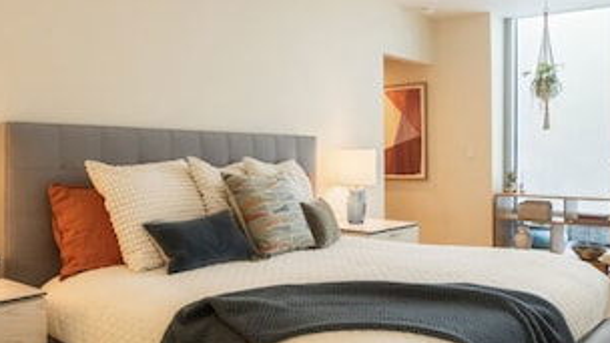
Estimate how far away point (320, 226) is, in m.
3.561
